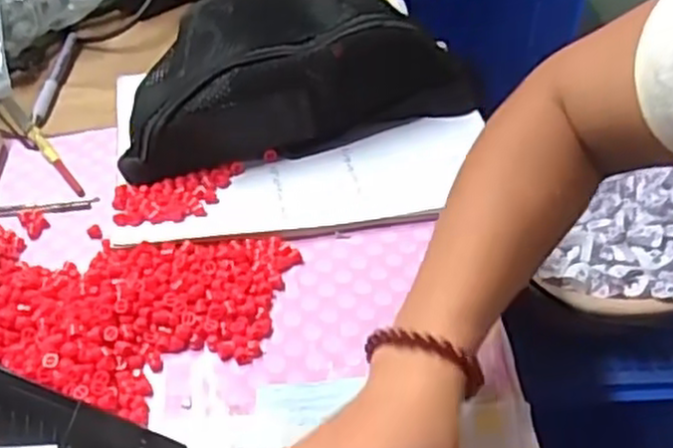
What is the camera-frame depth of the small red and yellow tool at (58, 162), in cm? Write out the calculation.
Opposite edges: (29, 129), (85, 195)
Real span across the view ≈ 6.9 cm
Apparent span = sqrt((85 - 29)^2 + (195 - 129)^2) = 87 px
Focal length ≈ 740 px
Distance from the camera = focal length * real span / apparent span = 740 * 6.9 / 87 = 58.7 cm
